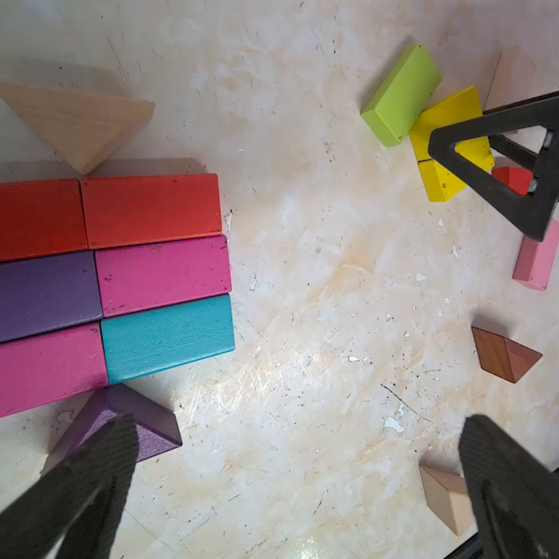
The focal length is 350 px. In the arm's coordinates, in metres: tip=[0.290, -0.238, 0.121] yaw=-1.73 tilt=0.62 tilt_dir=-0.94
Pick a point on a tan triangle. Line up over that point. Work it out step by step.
Tan triangle: at (74, 122)
Spot straight below the gripper: (212, 340)
Error right in the picture ~ -0.056 m
Error up in the picture ~ 0.092 m
Picture right, in the arm's axes = (cos(yaw), sin(yaw)) = (cos(-1.73), sin(-1.73)) = (-0.159, -0.987)
Picture up, in the arm's axes = (-sin(yaw), cos(yaw)) = (0.987, -0.159)
Move = error right * picture right + error up * picture up = -0.056 * (-0.159, -0.987) + 0.092 * (0.987, -0.159) = (0.100, 0.041) m
New position = tip + move = (0.290, -0.238) + (0.100, 0.041) = (0.390, -0.197) m
Distance to move = sqrt(0.100**2 + 0.041**2) = 0.108 m
Already lined up (within 0.02 m)? 0.108 >= 0.02, so no
